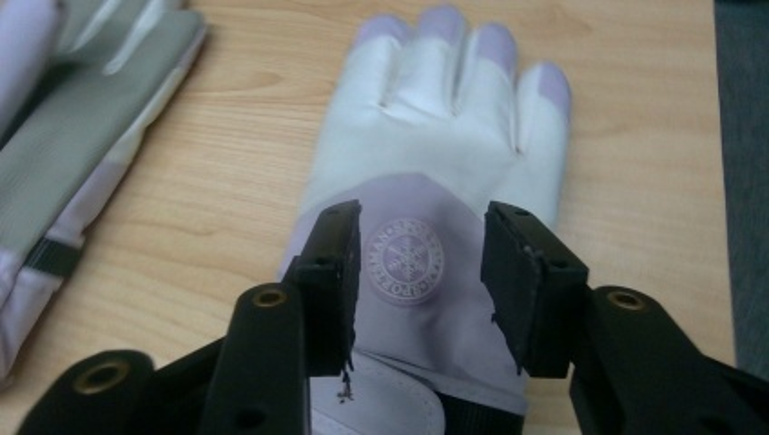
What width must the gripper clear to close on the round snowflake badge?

2.5 cm

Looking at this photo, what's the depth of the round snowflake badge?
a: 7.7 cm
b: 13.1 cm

b

